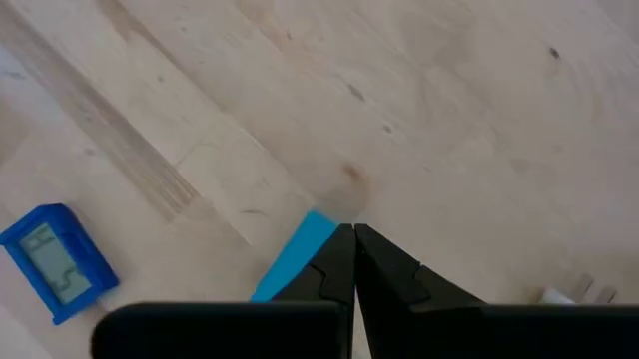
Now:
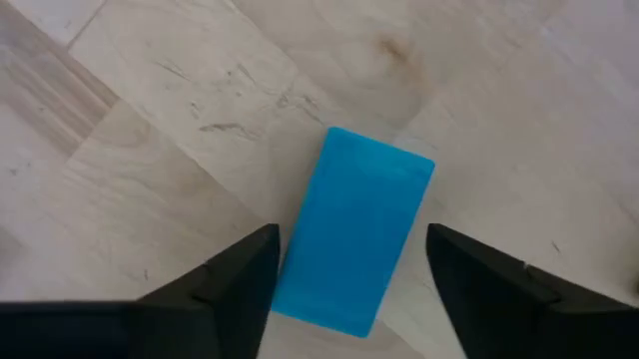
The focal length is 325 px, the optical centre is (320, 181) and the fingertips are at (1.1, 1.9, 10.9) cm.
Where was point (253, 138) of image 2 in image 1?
[268, 218]
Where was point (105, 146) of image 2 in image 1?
[188, 218]
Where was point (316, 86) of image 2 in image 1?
[304, 190]
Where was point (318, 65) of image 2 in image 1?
[306, 179]
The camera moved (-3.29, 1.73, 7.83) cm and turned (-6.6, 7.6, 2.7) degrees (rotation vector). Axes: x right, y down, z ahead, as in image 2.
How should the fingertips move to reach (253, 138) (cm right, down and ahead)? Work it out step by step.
Same point in image 1: (268, 218)
Lens distortion: small
Without the rotation = (268, 218) rotated by (6.6, -7.6, -2.7) degrees = (224, 184)
Parallax in y = 184 - 138 = 46 px
Pixels from centre = 184 - 181 = 3 px
Depth = (focal length * move down - pixels from centre * move ahead) / parallax = (325 * 1.73 - 3 * 7.83) / 46 = (562.25 - 23.49) / 46 = 538.76 / 46 = 11.7 cm
Right of the camera = (x - centre x) * depth / focal length = (253 - 320) * 11.7 / 325 = -2.4 cm
Down from the camera = (y - centre y) * depth / focal length = (138 - 181) * 11.7 / 325 = -1.5 cm
From the fingertips = (right, down, depth) - fingertips = (-2.4, -1.5, 11.7) - (1.1, 1.9, 10.9) = (-3.5, -3.4, 0.8) cm
Would the fingertips close on that exact spot? no
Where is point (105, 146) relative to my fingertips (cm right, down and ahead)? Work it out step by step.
Same point in image 1: (188, 218)
Lens distortion: small
Without the rotation = (188, 218) rotated by (6.6, -7.6, -2.7) degrees = (137, 189)
Parallax in y = 189 - 146 = 43 px
Pixels from centre = 189 - 181 = 8 px
Depth = (focal length * move down - pixels from centre * move ahead) / parallax = (325 * 1.73 - 8 * 7.83) / 43 = (562.25 - 62.64) / 43 = 499.61 / 43 = 11.6 cm
Right of the camera = (x - centre x) * depth / focal length = (105 - 320) * 11.6 / 325 = -7.7 cm
Down from the camera = (y - centre y) * depth / focal length = (146 - 181) * 11.6 / 325 = -1.2 cm
From the fingertips = (right, down, depth) - fingertips = (-7.7, -1.2, 11.6) - (1.1, 1.9, 10.9) = (-8.8, -3.1, 0.7) cm
Would the fingertips close on that exact spot? no
